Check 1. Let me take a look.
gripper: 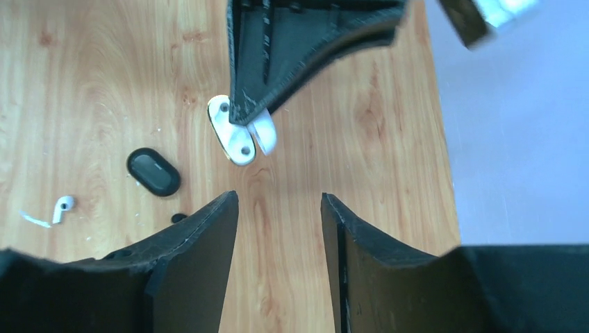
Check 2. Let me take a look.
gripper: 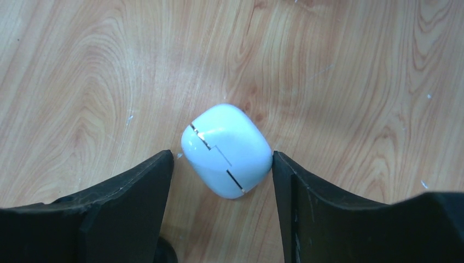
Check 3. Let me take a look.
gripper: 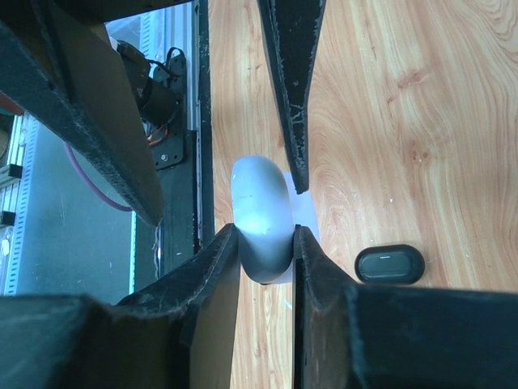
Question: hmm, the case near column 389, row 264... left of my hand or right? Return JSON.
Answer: {"answer": "right"}

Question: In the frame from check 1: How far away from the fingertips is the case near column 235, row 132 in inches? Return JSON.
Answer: {"answer_in": 3.3}

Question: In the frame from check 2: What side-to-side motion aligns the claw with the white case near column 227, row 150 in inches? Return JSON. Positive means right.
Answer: {"right_in": 0.2}

